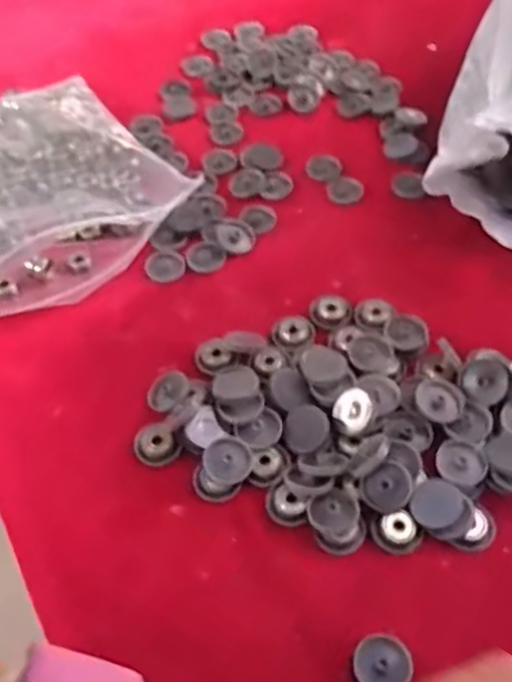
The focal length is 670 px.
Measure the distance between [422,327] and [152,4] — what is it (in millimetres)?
637

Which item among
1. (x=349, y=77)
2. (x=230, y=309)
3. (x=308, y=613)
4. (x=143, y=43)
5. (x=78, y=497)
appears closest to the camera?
(x=308, y=613)

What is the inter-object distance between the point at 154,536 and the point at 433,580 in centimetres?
18.1

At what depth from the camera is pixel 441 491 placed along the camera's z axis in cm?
42.9

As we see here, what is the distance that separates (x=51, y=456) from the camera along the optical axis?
459 mm

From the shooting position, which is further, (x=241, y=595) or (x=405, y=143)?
(x=405, y=143)

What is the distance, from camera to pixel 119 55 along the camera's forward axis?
840mm

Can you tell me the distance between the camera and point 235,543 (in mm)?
424

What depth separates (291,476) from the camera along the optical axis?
449 mm

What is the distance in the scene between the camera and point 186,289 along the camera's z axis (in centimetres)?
57.4

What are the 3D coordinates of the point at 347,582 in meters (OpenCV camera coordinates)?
(0.058, 0.154, 0.409)

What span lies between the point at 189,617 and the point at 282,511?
0.09m

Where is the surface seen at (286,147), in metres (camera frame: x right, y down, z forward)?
(0.031, -0.193, 0.695)

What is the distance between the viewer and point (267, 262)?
59.5cm

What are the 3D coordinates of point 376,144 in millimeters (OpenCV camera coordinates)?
(122, -196, 697)

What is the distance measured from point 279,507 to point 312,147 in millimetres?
402

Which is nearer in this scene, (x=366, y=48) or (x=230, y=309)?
(x=230, y=309)

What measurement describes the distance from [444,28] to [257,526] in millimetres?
696

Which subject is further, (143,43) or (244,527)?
(143,43)

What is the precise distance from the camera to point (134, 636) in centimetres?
38.2

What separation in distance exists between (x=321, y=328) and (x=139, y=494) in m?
0.20

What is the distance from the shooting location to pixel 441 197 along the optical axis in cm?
60.4

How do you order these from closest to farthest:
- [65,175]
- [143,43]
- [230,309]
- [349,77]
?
[230,309] → [65,175] → [349,77] → [143,43]
